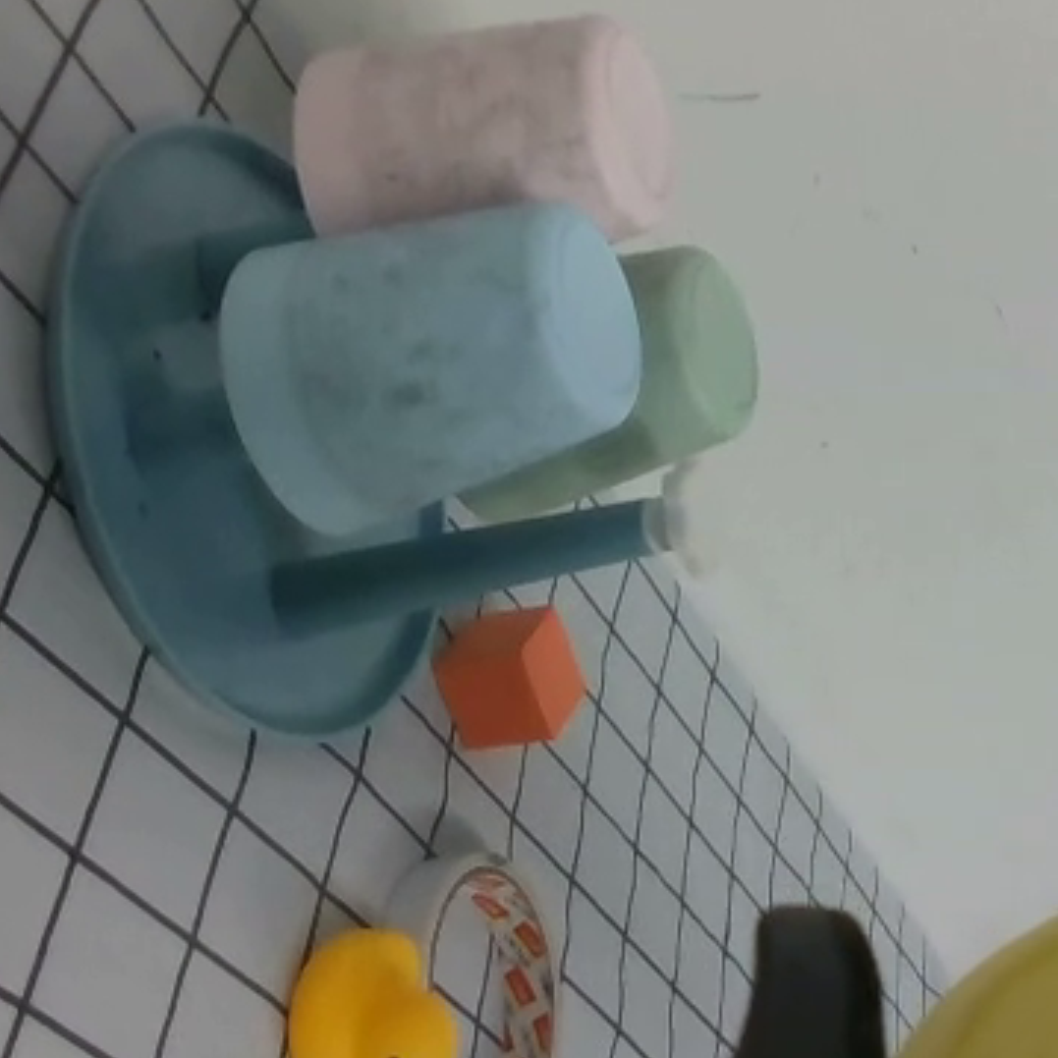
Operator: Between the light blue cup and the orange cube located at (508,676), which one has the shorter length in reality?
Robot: The orange cube.
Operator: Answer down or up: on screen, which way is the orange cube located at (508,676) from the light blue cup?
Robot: Down.
